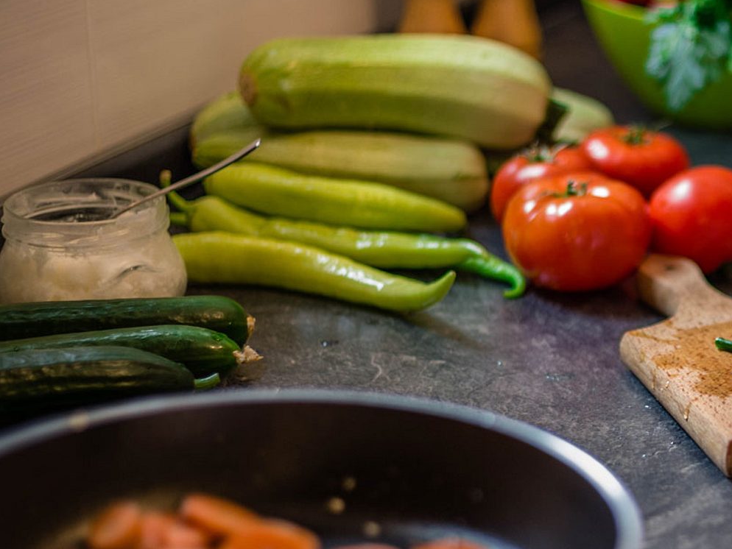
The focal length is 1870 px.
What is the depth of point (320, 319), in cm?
101.3
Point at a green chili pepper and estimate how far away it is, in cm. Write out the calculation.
Location: (352, 239)
Opposite edges: (168, 197), (521, 274)
Span in the image = √((521 - 168)² + (274 - 197)²) = 361 px
Physical span ≈ 20.5 cm
Depth = focal length × physical span / span in the image = 1870 × 20.5 / 361 = 106.2 cm
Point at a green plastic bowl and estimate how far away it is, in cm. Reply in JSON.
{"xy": [706, 103], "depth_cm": 130.2}
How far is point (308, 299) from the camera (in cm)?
103.6
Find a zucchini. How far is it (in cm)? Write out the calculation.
Location: (399, 86)
Opposite edges: (241, 77), (547, 93)
Span in the image = √((547 - 241)² + (93 - 77)²) = 306 px
Physical span ≈ 18.2 cm
Depth = focal length × physical span / span in the image = 1870 × 18.2 / 306 = 111.2 cm
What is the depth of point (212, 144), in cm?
109.8
